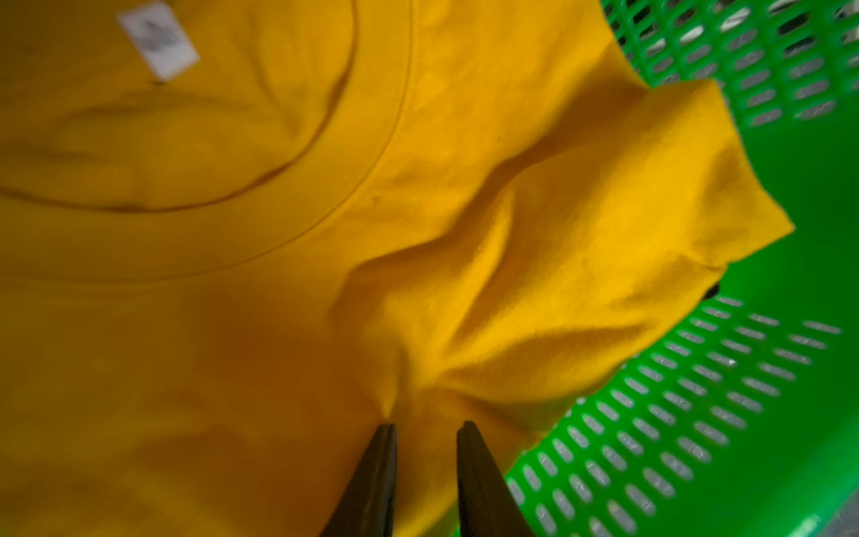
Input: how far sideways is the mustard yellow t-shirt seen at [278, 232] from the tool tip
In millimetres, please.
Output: Probably 52 millimetres left.
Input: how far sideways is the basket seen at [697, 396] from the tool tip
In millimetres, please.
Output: Probably 92 millimetres right.
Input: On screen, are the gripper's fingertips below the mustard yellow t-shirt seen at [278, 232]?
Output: Yes.
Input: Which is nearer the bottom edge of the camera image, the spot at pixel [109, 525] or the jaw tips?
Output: The spot at pixel [109, 525] is nearer the bottom of the camera image than the jaw tips.
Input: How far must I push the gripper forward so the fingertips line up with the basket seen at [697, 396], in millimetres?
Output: It's 10 millimetres.
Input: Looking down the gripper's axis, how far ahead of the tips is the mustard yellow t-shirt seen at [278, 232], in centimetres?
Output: 3.8 centimetres or so.
